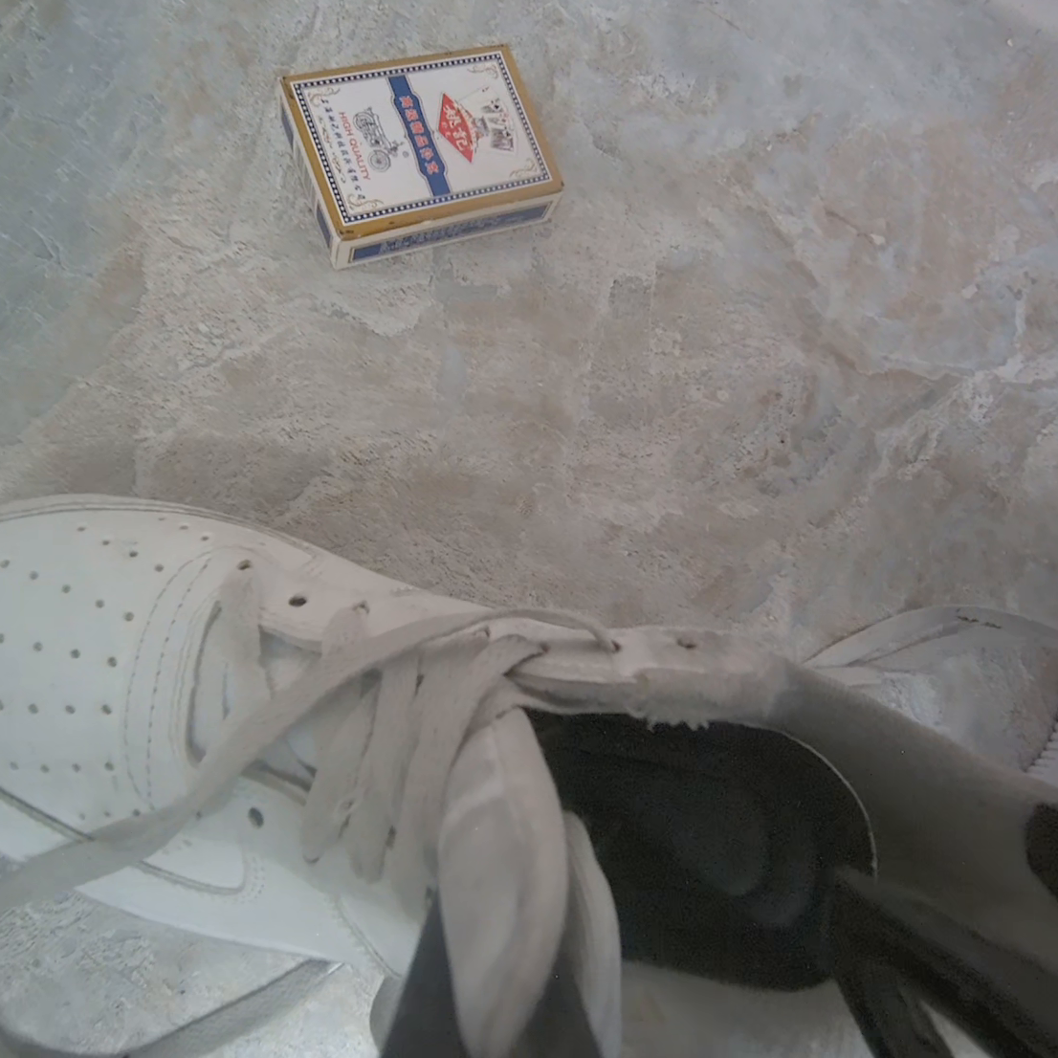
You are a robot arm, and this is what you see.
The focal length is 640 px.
Operator: What is the true length of the playing-card box @ x=421, y=157, not its size in pixels?
Robot: 8.6cm
Operator: Give me the depth of the playing-card box @ x=421, y=157.
Robot: 22.1cm
